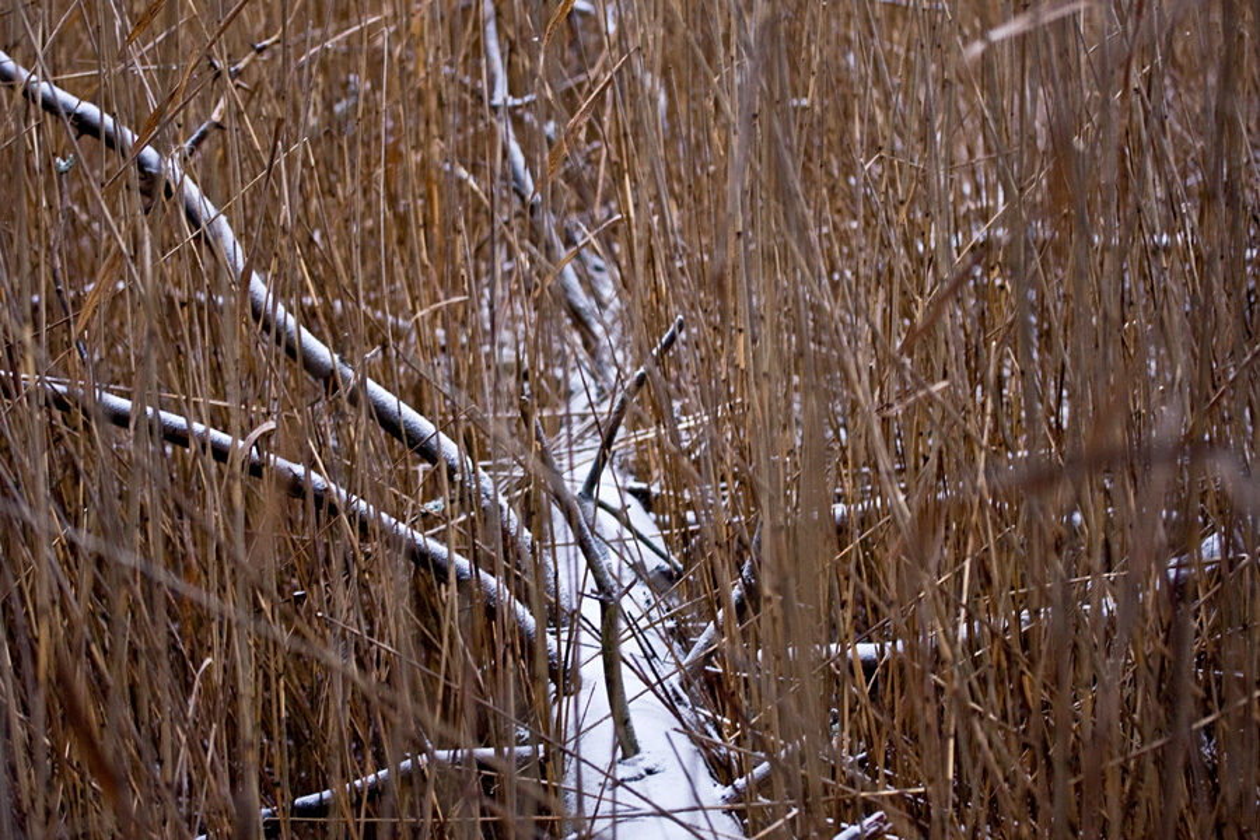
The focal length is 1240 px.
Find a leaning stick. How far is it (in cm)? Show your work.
Location: (321, 499)
Edge pixels: (44, 385), (556, 650)
Apparent size = sqrt((556 - 44)**2 + (650 - 385)**2) = 577 px
True size ~ 117.4 cm
Depth = focal length * true size / apparent size = 1240 * 117.4 / 577 = 252.3 cm
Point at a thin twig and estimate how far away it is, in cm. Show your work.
Location: (622, 413)
Edge pixels: (580, 499), (679, 315)
Apparent size = sqrt((679 - 580)**2 + (499 - 315)**2) = 209 px
True size ~ 45.8 cm
Depth = focal length * true size / apparent size = 1240 * 45.8 / 209 = 271.7 cm
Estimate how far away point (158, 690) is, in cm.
213.6
